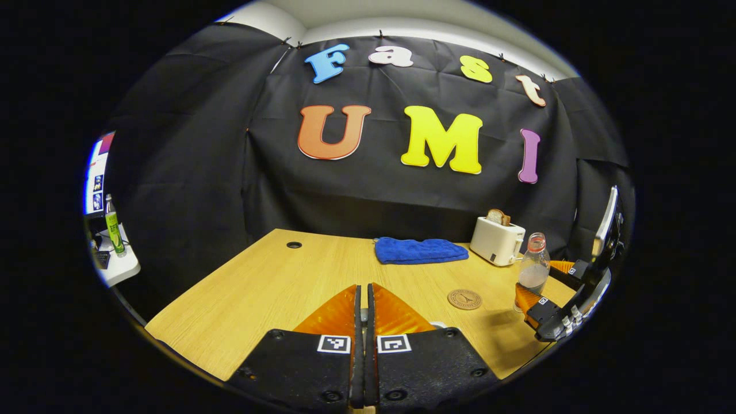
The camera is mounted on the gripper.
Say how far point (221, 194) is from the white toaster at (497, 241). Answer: 108.6 cm.
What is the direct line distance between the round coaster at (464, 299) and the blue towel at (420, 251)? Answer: 25.9 cm.
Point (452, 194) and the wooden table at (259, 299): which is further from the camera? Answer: Point (452, 194).
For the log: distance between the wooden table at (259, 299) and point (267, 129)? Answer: 76.4 cm.
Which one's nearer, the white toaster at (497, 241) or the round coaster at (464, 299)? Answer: The round coaster.
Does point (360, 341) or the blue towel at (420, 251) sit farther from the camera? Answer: The blue towel at (420, 251).
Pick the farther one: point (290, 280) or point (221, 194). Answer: Point (221, 194).
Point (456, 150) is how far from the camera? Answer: 64.9 cm.
